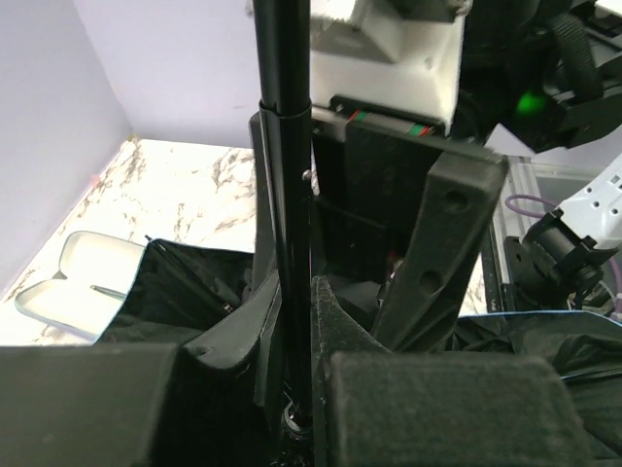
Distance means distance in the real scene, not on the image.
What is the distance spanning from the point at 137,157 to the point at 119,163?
3.8 centimetres

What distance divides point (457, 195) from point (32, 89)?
0.709 metres

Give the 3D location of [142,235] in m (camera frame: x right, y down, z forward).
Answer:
(-0.290, -0.004, 0.642)

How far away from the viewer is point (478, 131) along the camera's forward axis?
0.193m

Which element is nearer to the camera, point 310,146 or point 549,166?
point 310,146

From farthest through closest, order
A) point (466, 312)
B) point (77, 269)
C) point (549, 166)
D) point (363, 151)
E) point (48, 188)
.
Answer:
point (549, 166), point (48, 188), point (77, 269), point (466, 312), point (363, 151)

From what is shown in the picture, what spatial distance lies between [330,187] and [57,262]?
1.996 ft

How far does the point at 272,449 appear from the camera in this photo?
0.240ft

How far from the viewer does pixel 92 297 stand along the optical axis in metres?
0.554

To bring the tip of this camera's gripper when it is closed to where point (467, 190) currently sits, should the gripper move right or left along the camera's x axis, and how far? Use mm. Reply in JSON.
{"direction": "right", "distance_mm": 55}

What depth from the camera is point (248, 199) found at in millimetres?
691

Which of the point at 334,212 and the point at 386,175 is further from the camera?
the point at 334,212

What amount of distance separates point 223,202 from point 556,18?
581 millimetres

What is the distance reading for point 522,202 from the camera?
665mm

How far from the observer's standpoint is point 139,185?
2.375ft

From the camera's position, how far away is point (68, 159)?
2.216 feet

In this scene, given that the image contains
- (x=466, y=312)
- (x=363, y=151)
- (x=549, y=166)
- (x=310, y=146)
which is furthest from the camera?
(x=549, y=166)

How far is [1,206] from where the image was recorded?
56.0 centimetres

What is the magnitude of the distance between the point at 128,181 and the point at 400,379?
2.624 feet

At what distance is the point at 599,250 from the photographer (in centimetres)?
41.4

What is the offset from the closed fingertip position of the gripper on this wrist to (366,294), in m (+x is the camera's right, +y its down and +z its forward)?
(0.035, 0.011, 0.054)

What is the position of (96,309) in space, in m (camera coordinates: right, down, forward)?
(-0.309, 0.102, 0.538)

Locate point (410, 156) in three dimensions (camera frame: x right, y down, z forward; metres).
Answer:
(0.036, -0.030, 0.140)

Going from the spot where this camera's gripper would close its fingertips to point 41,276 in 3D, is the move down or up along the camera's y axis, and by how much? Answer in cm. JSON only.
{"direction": "down", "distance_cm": 4.2}

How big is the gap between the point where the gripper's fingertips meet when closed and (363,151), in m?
0.059

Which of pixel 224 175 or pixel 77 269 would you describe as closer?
pixel 77 269

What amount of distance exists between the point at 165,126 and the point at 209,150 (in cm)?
12.8
